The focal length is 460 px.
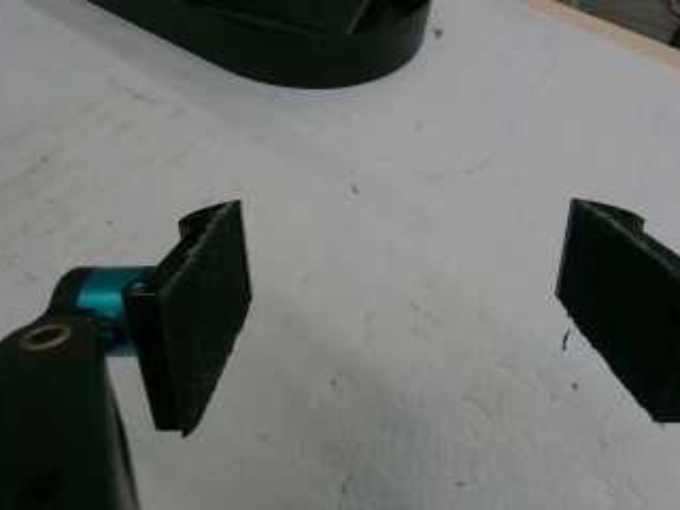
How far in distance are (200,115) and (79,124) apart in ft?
0.18

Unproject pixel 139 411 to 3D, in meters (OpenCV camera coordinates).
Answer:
(-0.061, 0.048, 0.145)

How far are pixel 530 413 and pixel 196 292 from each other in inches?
4.81

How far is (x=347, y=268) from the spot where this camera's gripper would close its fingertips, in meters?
0.07

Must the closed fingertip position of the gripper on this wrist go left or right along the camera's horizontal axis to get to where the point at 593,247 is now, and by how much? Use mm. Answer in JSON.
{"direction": "right", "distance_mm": 38}

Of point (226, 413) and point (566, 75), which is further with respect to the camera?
point (566, 75)

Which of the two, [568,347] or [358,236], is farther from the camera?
[358,236]

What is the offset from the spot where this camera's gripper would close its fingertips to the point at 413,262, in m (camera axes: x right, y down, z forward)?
(0.014, -0.003, 0.075)

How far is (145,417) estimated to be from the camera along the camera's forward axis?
0.14 m

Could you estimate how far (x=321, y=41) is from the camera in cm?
22.7

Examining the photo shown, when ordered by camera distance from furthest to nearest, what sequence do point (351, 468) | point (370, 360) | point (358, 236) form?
point (358, 236) → point (370, 360) → point (351, 468)

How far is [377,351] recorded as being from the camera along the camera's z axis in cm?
16.3

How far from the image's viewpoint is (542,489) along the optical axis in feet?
0.46

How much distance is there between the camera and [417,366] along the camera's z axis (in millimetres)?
160

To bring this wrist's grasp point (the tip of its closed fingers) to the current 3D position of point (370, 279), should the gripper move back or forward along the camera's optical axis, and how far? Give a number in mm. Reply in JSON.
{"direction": "forward", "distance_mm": 68}

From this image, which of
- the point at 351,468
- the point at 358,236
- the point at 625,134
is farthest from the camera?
the point at 625,134

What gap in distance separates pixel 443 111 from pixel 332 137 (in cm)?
6.4

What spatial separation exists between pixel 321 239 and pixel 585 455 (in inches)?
4.79

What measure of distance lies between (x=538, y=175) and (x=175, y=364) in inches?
7.84

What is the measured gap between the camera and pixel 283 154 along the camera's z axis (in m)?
0.22

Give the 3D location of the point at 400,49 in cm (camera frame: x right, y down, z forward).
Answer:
(3.4, -11.3, 25.3)

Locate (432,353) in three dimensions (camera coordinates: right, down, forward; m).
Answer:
(0.033, 0.035, 0.163)

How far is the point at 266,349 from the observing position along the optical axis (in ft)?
0.53

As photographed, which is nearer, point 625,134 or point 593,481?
point 593,481

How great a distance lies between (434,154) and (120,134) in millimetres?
148

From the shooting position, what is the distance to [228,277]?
10.0 centimetres

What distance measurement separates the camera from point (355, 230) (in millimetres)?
194
